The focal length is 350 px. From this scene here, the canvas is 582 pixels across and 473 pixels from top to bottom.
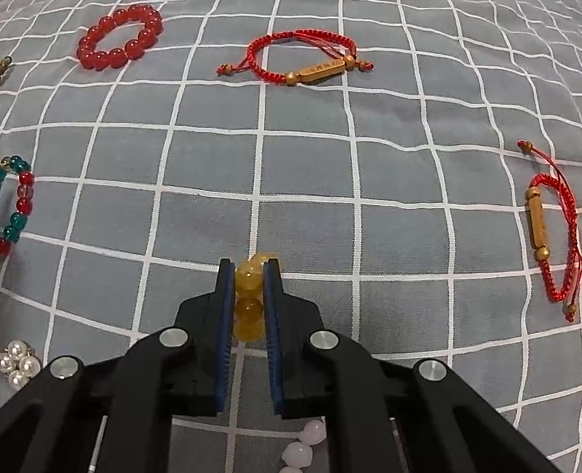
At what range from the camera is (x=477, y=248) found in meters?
0.164

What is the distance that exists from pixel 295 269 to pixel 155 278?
0.214 feet

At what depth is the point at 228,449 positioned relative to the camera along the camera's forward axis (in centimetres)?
13.1

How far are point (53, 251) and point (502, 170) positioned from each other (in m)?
0.256

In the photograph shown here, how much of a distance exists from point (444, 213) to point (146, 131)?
167 mm

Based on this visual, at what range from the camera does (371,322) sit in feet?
0.501

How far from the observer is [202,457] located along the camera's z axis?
129mm

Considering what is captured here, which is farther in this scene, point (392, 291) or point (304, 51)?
point (304, 51)

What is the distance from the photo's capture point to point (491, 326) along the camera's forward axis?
0.503 feet

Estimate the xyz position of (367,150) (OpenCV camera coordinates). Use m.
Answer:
(0.041, -0.044, 0.179)

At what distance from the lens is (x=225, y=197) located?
16.8cm

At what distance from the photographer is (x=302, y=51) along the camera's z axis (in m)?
0.202

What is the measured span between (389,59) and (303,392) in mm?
207

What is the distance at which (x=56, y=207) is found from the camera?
0.540 ft

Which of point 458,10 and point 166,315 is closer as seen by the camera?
point 166,315

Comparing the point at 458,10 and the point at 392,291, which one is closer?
the point at 392,291

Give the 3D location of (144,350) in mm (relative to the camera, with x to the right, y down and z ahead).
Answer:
(-30, 25, 68)
